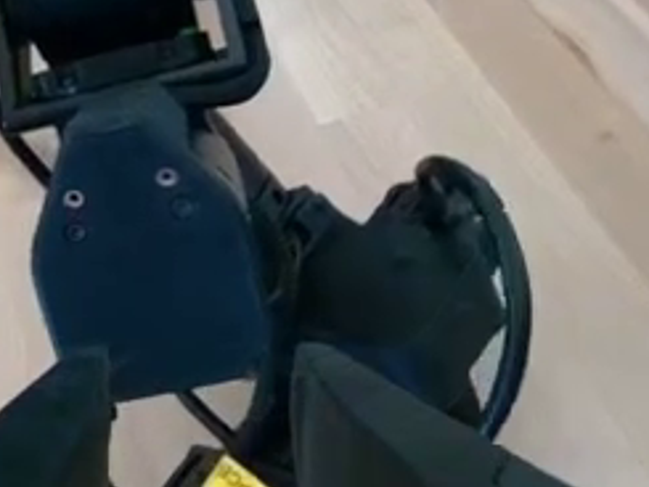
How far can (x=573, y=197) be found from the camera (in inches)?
17.95

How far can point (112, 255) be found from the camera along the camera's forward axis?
0.698 ft

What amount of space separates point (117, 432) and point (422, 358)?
0.601ft

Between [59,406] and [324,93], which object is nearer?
[59,406]

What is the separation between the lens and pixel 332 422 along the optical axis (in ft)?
0.301

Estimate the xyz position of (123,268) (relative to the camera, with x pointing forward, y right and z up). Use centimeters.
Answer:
(21.4, -5.1, -0.6)

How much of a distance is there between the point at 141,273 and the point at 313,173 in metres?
0.268

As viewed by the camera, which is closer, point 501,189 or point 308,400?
point 308,400

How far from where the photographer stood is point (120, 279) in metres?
0.215

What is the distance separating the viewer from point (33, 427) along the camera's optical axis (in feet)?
0.245

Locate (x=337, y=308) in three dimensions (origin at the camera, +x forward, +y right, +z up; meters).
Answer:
(0.282, 0.003, -0.021)

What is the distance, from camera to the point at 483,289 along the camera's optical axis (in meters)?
0.288

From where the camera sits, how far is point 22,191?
483mm

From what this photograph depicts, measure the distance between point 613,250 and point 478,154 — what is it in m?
0.081

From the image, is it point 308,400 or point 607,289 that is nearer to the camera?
point 308,400

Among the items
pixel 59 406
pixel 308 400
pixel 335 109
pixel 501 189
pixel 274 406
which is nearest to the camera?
pixel 59 406

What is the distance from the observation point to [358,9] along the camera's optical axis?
546mm

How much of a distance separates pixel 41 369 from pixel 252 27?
23.0 centimetres

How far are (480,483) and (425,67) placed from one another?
1.499ft

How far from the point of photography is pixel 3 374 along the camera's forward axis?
0.415 metres

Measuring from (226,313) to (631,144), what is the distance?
31.1 cm

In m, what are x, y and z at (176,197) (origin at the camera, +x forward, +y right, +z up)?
(0.211, -0.037, 0.011)

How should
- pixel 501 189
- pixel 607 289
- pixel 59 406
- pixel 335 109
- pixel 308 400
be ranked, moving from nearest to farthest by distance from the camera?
pixel 59 406 → pixel 308 400 → pixel 607 289 → pixel 501 189 → pixel 335 109
